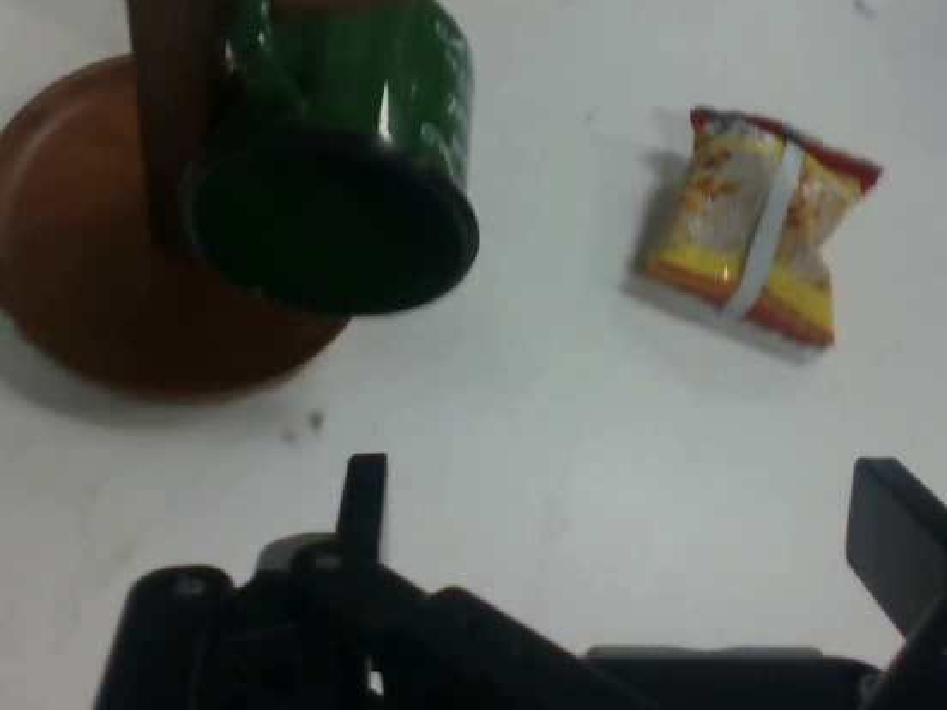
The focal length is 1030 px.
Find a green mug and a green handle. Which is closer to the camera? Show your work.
Green mug: pixel (330, 208), depth ≈ 34.9 cm
Green handle: pixel (251, 33), depth ≈ 27.6 cm
Depths: 27.6 < 34.9
Closer: green handle
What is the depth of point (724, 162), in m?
0.440
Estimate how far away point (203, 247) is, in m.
0.327
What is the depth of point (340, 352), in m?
0.406
